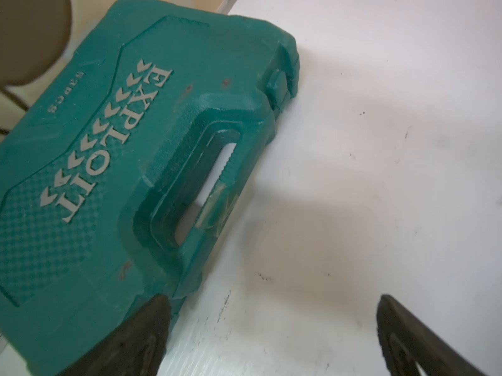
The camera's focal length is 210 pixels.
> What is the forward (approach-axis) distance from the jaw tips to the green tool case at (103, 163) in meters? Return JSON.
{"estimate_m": 0.070}
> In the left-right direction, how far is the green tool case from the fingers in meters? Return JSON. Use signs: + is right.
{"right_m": -0.114}
